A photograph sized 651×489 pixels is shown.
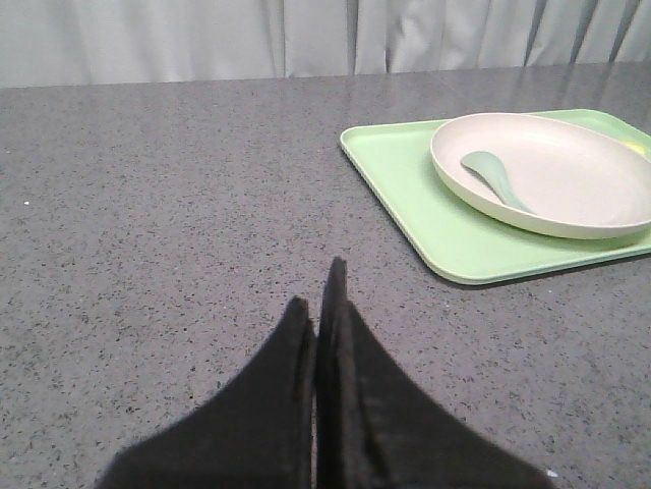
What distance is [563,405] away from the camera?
29.9 cm

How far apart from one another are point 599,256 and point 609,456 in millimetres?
178

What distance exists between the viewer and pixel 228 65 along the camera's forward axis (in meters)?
0.702

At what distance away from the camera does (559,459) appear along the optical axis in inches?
10.66

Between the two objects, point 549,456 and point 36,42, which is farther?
point 36,42

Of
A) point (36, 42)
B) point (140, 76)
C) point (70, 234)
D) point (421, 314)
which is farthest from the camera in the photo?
point (140, 76)

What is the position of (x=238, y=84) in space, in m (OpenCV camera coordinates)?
(-0.122, -0.192, 0.697)

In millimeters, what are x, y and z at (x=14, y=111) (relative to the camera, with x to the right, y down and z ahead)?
(-357, -126, 577)

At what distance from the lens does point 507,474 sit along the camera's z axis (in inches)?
2.32

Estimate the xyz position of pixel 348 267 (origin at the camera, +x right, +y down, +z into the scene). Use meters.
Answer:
(0.017, 0.035, 0.387)

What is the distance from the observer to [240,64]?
70.6 centimetres

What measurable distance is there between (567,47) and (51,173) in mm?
818

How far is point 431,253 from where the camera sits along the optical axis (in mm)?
404

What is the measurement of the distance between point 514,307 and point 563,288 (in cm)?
5.1

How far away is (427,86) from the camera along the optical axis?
0.743 m

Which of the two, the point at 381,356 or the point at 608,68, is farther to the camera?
the point at 608,68

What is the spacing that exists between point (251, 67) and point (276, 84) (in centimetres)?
4.3

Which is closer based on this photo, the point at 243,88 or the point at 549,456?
the point at 549,456

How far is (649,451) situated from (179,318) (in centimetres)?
29.1

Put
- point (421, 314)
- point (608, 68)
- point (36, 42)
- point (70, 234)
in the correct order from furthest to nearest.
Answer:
1. point (608, 68)
2. point (36, 42)
3. point (70, 234)
4. point (421, 314)

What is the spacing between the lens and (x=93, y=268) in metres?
0.370

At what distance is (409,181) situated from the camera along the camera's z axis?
1.631 ft

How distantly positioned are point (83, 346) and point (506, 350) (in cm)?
26.9
